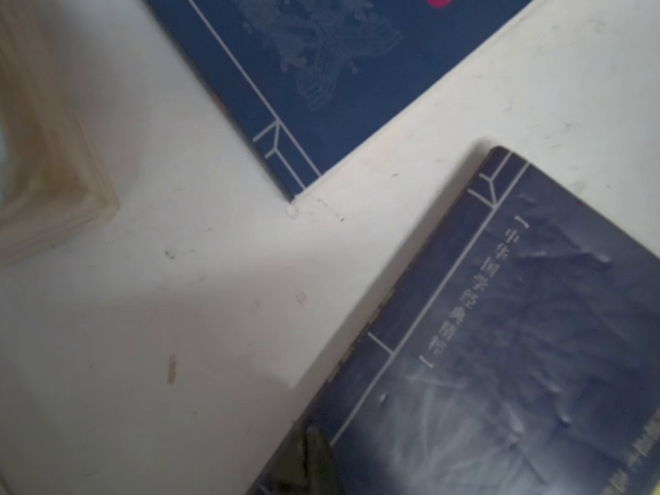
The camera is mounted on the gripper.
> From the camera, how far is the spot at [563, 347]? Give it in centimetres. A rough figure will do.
10 cm
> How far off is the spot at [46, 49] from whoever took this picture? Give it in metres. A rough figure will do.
0.11 m
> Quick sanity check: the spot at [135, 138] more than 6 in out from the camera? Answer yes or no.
No
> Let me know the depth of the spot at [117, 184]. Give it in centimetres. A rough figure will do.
11 cm
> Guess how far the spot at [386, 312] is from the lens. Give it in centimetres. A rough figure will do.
10 cm
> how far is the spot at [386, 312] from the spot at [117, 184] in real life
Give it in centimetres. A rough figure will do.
9 cm
